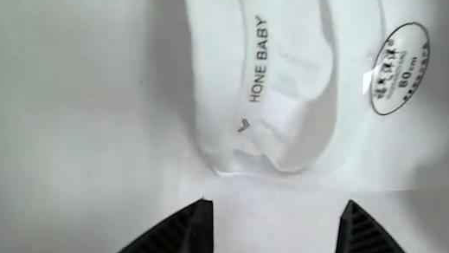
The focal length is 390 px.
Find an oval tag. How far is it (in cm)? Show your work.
Pixel: (399, 67)
Opposite edges: (376, 59), (421, 78)
Size in pixels = sqrt((421 - 376)^2 + (78 - 59)^2) = 49 px
Actual size: about 2.0 cm
Distance from the camera = focal length * actual size / size in pixels = 390 * 2.0 / 49 = 15.9 cm
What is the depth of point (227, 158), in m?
0.164
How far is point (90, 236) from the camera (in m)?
0.180
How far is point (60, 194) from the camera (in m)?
0.172
